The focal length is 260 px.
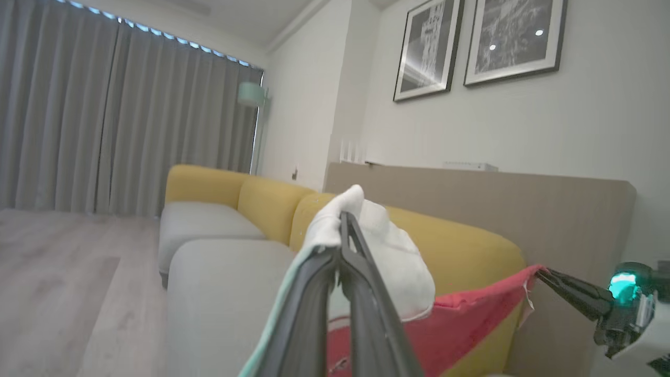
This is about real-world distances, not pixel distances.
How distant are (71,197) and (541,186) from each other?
145.84 inches

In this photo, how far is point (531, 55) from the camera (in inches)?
41.85

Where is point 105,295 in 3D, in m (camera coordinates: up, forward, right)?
(-0.472, 1.214, -1.134)

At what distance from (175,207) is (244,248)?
1124 millimetres

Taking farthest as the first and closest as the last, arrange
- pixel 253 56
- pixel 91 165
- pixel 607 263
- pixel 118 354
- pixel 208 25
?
pixel 253 56, pixel 208 25, pixel 91 165, pixel 118 354, pixel 607 263

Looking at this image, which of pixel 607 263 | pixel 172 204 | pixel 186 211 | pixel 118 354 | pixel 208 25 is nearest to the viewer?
pixel 607 263

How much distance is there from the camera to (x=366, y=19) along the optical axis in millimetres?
1876

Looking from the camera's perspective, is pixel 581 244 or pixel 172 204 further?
pixel 172 204

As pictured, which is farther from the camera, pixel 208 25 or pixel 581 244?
pixel 208 25

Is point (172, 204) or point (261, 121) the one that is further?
point (261, 121)

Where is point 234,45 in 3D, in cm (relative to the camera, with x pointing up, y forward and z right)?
(190.7, 310.0, -123.4)

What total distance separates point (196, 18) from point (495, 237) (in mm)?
3626

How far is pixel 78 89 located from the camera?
2388mm

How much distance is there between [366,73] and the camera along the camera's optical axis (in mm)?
1940

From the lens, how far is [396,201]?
4.255 feet

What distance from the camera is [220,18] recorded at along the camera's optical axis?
276.1 cm

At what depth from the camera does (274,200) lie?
1.762m

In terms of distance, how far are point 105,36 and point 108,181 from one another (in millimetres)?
1480

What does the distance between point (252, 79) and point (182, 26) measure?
0.909 metres

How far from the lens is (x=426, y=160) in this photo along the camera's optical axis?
1.484 metres

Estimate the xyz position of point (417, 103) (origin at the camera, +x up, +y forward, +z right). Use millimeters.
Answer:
(594, 1575, 510)

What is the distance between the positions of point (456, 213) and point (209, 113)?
121.57 inches

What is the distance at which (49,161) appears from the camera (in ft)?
7.665
